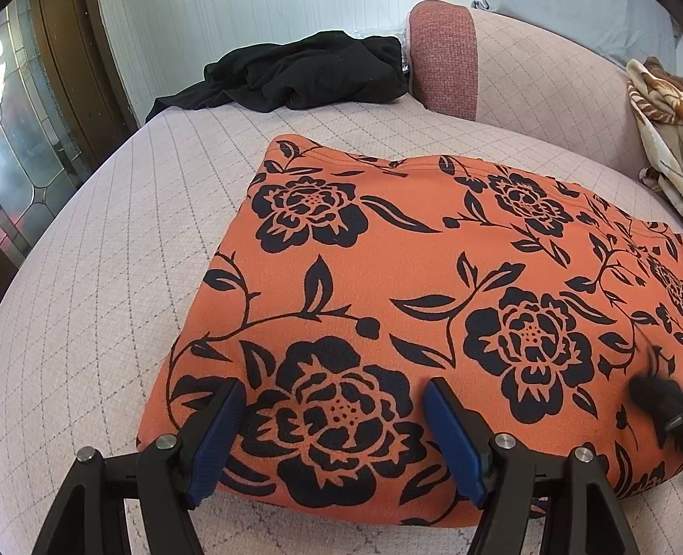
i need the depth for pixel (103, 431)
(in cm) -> 10.4
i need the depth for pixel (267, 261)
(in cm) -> 14.0
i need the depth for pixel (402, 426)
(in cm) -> 9.4
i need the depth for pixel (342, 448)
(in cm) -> 8.9
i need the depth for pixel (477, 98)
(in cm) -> 34.1
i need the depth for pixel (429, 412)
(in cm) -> 9.3
